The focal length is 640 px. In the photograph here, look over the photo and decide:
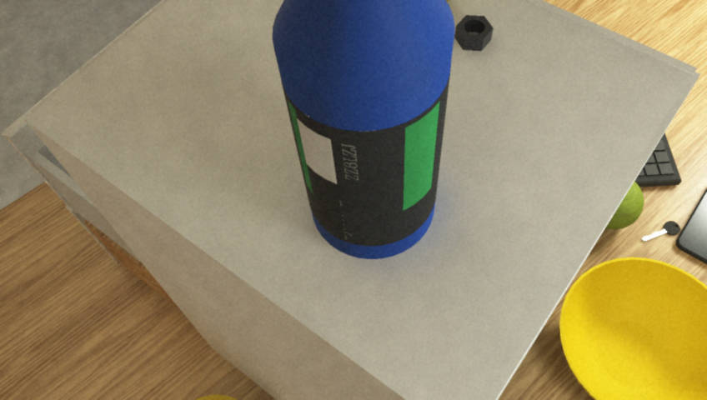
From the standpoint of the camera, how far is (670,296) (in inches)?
29.03

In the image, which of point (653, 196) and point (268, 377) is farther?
point (653, 196)

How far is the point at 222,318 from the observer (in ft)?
1.601

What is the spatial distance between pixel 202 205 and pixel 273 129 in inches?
2.38

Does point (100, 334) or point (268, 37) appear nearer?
point (268, 37)

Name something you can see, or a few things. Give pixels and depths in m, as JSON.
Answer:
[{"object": "key", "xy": [667, 229], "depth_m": 0.810}, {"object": "bowl", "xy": [637, 332], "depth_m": 0.746}, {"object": "nut", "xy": [474, 27], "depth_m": 0.389}]

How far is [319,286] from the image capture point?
1.028 feet

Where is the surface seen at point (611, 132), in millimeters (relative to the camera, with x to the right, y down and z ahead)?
(142, -37, 350)

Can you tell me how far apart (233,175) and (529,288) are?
0.546 ft

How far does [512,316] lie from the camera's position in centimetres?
30.0

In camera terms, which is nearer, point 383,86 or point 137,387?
point 383,86

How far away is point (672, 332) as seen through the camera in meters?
0.738

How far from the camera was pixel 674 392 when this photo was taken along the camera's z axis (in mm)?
703

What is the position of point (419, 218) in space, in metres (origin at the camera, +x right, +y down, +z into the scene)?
(0.031, 0.009, 0.301)

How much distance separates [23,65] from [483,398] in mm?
2380

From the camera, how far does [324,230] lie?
1.032 ft

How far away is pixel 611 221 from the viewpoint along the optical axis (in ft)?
2.556

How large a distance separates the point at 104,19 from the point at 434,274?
2.347 meters
